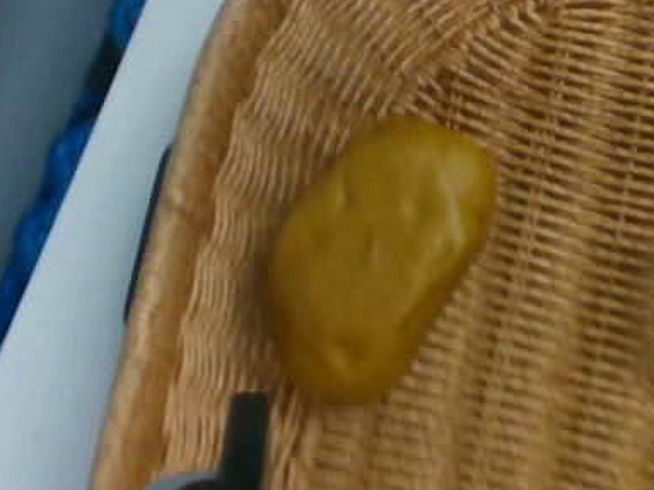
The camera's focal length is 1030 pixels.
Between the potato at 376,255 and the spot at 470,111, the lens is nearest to the potato at 376,255.
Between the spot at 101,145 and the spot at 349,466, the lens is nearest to the spot at 349,466.
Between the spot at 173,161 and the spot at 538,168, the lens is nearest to the spot at 173,161.
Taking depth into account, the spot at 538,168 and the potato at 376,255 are 3.1 inches apart.
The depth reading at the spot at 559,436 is 13.2 inches.
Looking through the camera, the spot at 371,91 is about 14.1 inches away.
